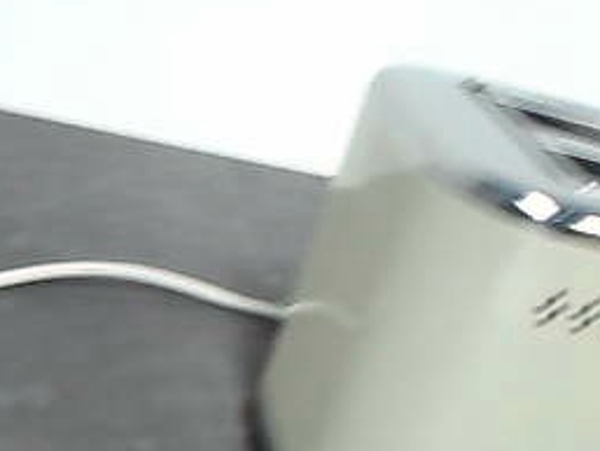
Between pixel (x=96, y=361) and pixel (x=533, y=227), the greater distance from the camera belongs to pixel (x=96, y=361).
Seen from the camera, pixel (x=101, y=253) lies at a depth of 0.61 m.
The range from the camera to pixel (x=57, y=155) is 0.72 m.
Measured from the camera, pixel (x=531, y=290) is 0.35 m away.
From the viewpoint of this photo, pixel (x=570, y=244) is 0.34 m away.
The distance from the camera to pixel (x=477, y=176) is 0.35 m.
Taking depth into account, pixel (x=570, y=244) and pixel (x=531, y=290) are 0.02 m apart.
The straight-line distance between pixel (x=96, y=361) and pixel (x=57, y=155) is 0.25 m.
